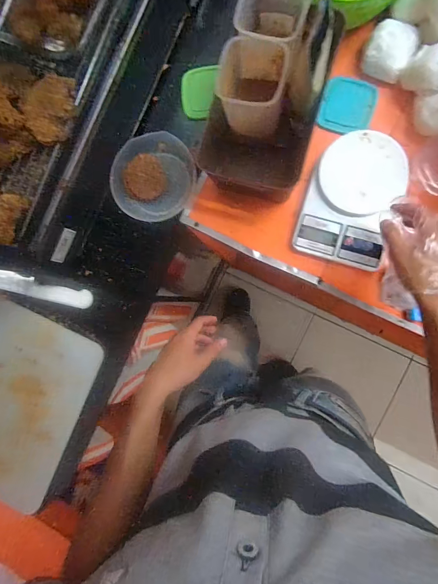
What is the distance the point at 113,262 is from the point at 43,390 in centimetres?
29.2

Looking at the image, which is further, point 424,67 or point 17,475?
point 17,475

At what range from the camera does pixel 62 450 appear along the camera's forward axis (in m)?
0.684

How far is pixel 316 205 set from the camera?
58.3 centimetres

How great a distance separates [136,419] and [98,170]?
460mm

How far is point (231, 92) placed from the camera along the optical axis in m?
0.548

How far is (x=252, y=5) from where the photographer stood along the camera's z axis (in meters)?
0.490

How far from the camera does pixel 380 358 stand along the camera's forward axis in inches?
49.08

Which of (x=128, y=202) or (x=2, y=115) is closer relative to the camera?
(x=2, y=115)

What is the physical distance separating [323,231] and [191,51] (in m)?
0.451

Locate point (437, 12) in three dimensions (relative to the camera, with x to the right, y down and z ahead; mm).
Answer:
(335, -429, 524)

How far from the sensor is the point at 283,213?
0.621 m

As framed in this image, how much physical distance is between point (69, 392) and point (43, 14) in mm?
628

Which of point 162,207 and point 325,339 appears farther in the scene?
point 325,339

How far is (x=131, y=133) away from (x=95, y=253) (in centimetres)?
23.8

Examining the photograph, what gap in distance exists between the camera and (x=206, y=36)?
689mm

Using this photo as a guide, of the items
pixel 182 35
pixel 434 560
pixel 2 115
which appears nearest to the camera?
pixel 434 560

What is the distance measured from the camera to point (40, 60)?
0.521 metres

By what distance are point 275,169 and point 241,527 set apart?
53.7 centimetres

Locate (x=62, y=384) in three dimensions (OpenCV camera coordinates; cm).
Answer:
(-30.7, 18.1, 66.9)

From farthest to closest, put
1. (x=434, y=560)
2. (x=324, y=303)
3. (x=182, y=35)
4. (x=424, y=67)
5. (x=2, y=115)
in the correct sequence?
(x=324, y=303), (x=182, y=35), (x=424, y=67), (x=2, y=115), (x=434, y=560)

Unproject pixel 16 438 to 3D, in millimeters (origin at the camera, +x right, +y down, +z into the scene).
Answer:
(-413, 300, 699)

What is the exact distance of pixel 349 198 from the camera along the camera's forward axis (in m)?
0.571
